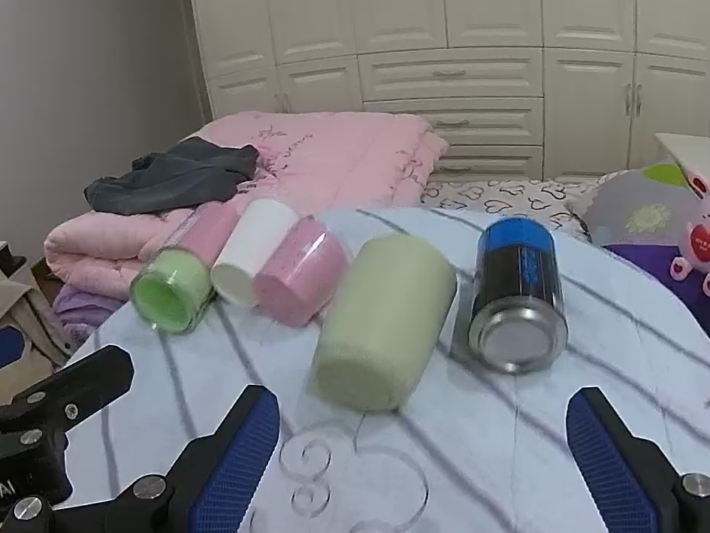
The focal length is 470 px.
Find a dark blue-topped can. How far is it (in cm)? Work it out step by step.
Location: (518, 323)
Edges: (474, 290), (562, 300)
Apparent size = sqrt((562 - 474)^2 + (300 - 290)^2) = 89 px
Physical size: about 5.9 cm
Depth = focal length * physical size / apparent size = 470 * 5.9 / 89 = 31.2 cm
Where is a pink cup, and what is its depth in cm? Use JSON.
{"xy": [297, 283], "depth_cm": 34.7}
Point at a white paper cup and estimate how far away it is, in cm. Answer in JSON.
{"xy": [264, 225], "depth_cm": 40.3}
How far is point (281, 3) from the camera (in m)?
1.799
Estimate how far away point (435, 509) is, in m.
0.229
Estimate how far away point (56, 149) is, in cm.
203.6
